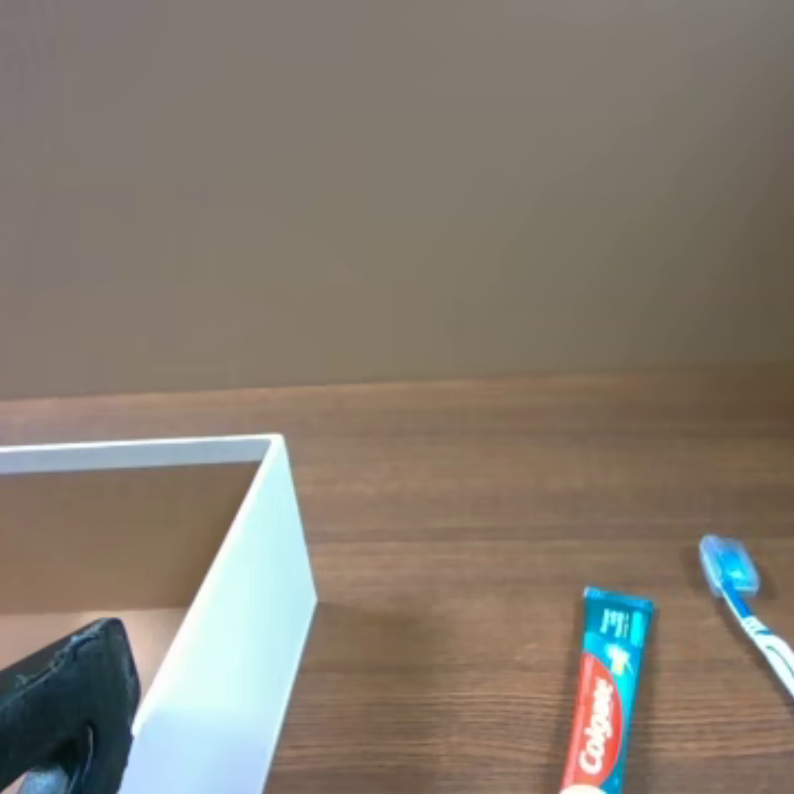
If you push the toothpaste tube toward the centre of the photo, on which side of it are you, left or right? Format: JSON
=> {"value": "right"}
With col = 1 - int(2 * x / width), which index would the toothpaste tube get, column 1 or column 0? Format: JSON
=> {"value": "column 0"}
